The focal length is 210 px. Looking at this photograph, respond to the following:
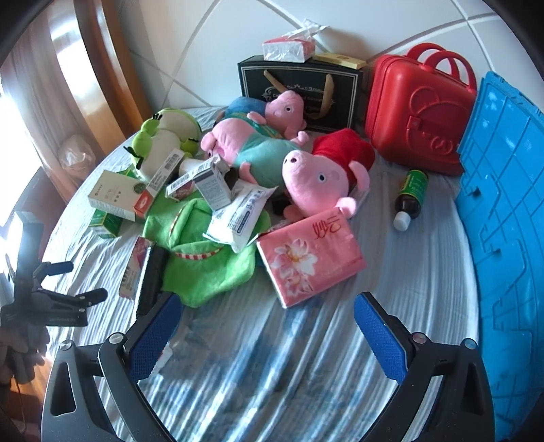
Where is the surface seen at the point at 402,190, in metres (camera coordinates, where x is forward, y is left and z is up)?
(0.308, -0.235, 0.073)

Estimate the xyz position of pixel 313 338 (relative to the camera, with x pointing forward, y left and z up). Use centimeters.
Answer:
(23.5, -5.7, -13.3)

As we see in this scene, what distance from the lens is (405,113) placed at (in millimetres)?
271

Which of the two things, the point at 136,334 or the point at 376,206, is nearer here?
the point at 136,334

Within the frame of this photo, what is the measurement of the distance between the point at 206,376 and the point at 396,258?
1.050 feet

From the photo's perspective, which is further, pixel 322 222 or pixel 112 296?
pixel 112 296

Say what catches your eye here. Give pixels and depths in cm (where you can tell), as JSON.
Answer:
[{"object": "blue crate", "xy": [503, 217]}, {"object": "black gift bag", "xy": [299, 91], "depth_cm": 38.7}, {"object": "red case", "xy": [422, 108], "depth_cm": 24.9}, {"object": "pink tissue pack", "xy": [309, 258], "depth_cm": 23.6}, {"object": "dark bottle", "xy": [411, 197], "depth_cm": 28.6}]

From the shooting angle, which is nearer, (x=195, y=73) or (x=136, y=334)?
(x=136, y=334)

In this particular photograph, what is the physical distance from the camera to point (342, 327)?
9.38 inches

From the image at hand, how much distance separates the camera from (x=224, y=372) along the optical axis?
0.221 metres

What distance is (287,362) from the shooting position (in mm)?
221

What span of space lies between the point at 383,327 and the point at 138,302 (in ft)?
0.937

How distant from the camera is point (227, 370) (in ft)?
0.729

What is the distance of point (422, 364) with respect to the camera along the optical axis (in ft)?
0.163

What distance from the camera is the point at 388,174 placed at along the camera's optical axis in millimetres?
371

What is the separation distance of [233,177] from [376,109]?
31.3 centimetres

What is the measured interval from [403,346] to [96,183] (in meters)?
0.473

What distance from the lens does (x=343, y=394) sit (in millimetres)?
192
